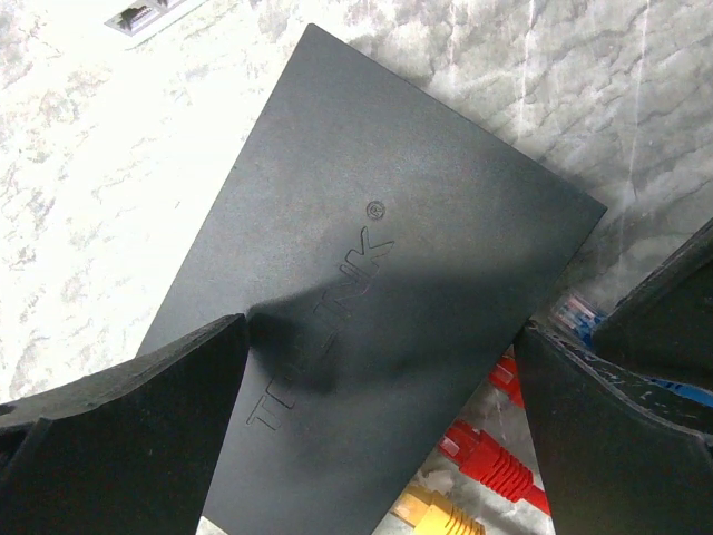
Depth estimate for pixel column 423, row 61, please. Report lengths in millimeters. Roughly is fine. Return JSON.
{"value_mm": 156}
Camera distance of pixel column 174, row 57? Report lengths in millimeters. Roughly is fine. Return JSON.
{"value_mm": 179}
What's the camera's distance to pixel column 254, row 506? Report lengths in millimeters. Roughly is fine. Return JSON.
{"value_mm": 165}
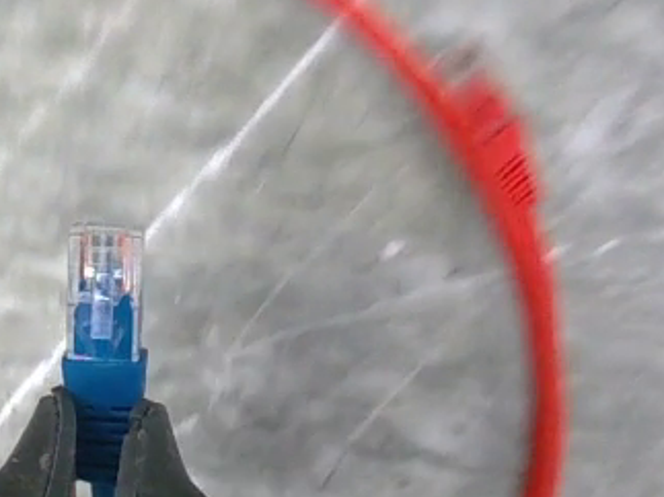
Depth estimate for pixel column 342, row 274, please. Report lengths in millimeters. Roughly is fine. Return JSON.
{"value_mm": 234}
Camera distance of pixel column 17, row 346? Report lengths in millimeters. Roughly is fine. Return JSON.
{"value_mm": 210}
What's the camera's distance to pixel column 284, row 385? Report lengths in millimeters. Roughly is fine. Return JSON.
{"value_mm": 230}
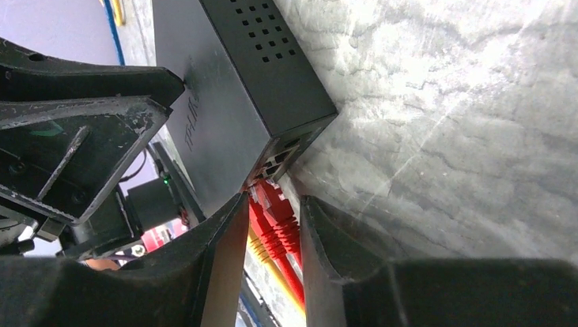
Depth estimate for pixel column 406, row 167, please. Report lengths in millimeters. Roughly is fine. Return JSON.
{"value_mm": 93}
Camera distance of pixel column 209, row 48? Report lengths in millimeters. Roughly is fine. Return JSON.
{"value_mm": 116}
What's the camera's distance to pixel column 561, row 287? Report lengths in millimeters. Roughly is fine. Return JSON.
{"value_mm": 32}
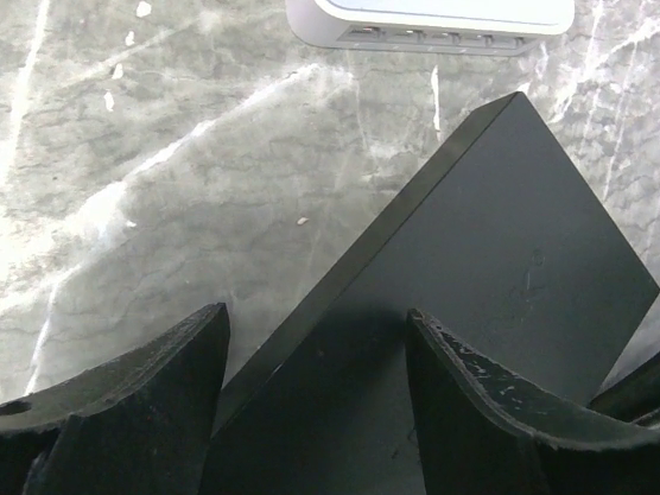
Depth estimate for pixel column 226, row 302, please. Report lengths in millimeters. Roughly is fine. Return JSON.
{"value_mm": 158}
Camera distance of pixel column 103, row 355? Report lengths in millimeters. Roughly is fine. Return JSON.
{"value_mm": 144}
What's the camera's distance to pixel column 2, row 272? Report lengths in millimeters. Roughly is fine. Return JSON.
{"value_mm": 135}
